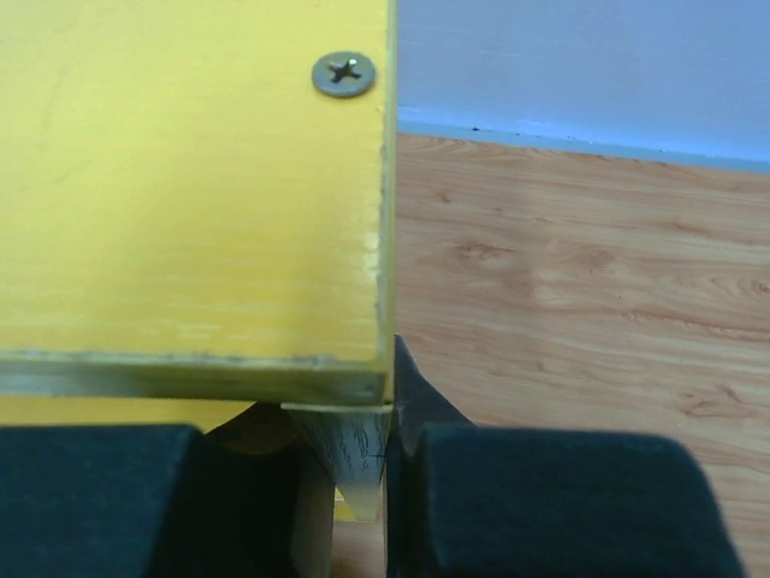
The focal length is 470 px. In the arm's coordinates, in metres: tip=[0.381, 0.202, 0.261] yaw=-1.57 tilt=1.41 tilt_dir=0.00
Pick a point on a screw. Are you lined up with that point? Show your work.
Screw: at (343, 75)
Where the gripper would land if lowered straight down: (361, 347)
Error right in the image ~ -0.002 m
Error up in the image ~ 0.017 m
Image right, in the arm's axes = (cos(yaw), sin(yaw)) = (cos(-1.57), sin(-1.57)) = (0.001, -1.000)
Image up, in the arm's axes = (-sin(yaw), cos(yaw)) = (1.000, 0.001)
Move = error right * image right + error up * image up = -0.002 * (0.001, -1.000) + 0.017 * (1.000, 0.001) = (0.017, 0.002) m
New position = tip + move = (0.381, 0.202) + (0.017, 0.002) = (0.398, 0.204) m
Length of the move = sqrt(0.017**2 + 0.002**2) = 0.017 m
Lined up (within 0.02 m)? 0.017 < 0.02, so yes
